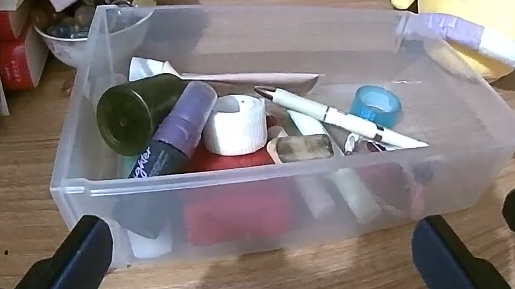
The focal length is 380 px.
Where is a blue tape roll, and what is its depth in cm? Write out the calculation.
Pixel: (378, 105)
Edge pixels: (354, 94), (400, 116)
Size in pixels = sqrt((400 - 354)^2 + (116 - 94)^2) = 51 px
Real size ≈ 4.0 cm
Distance = focal length * real size / size in pixels = 380 * 4.0 / 51 = 29.8 cm
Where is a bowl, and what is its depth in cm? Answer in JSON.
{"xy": [74, 51], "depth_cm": 26.6}
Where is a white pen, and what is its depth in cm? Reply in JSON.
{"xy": [344, 119], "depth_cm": 25.7}
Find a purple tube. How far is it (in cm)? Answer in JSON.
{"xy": [180, 129], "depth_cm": 19.2}
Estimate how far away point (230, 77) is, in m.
0.268
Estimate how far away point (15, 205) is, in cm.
20.0
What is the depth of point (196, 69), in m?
0.291
